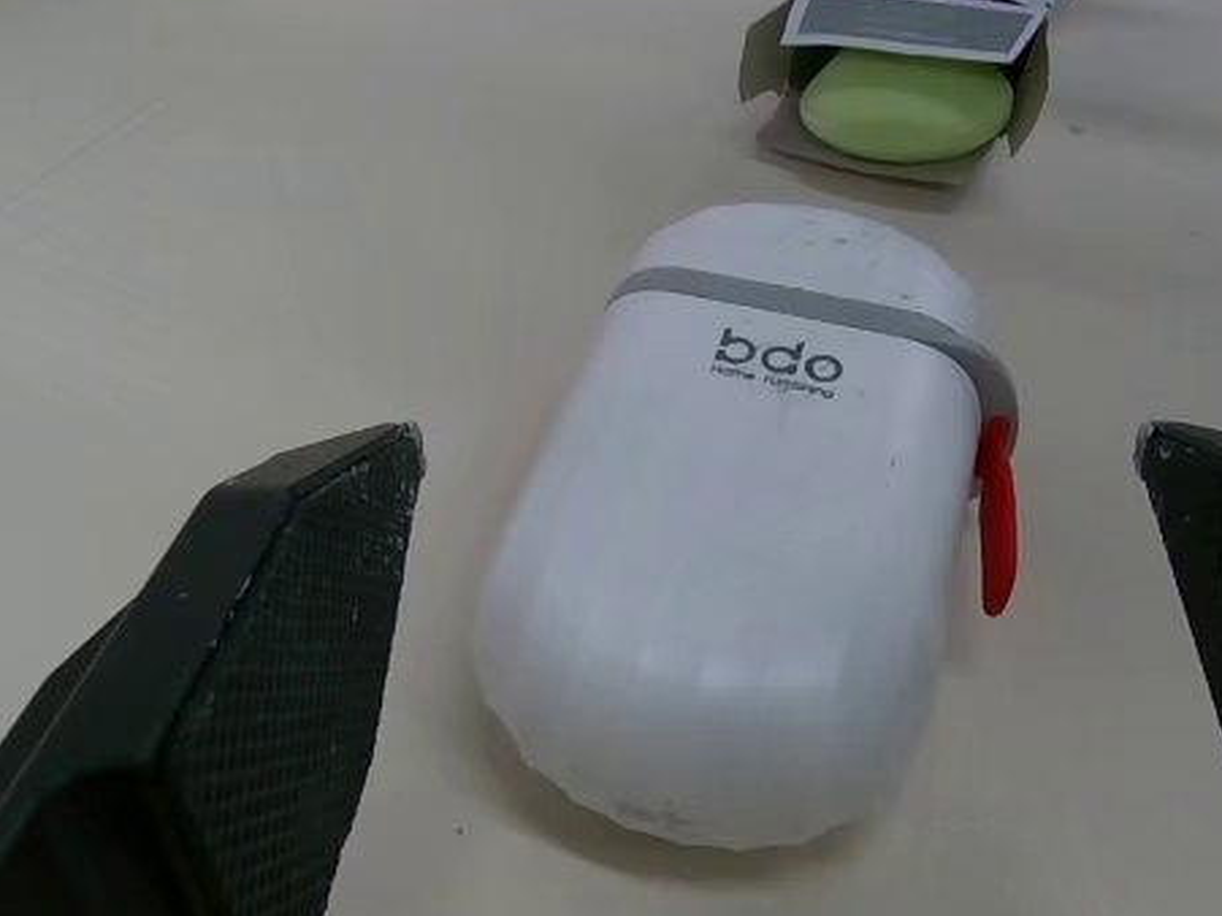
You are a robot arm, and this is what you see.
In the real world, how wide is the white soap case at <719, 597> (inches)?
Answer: about 2.2 in
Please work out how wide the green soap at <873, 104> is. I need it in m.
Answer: about 0.024 m
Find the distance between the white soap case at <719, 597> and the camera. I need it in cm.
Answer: about 12.6 cm
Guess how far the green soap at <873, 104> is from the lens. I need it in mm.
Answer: about 251 mm
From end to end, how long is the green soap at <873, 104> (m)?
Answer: about 0.049 m
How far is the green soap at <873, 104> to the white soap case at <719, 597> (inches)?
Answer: about 6.3 in
